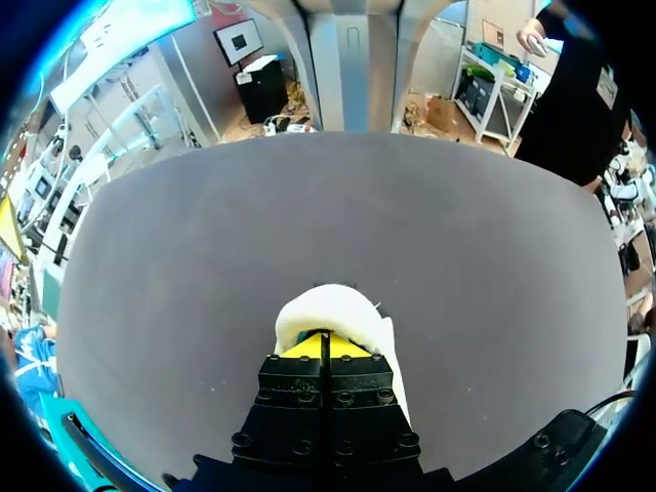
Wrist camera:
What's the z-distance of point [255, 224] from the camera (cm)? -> ~25.4 cm
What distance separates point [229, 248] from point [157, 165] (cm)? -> ~36.5 cm
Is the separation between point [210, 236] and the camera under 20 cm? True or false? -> False
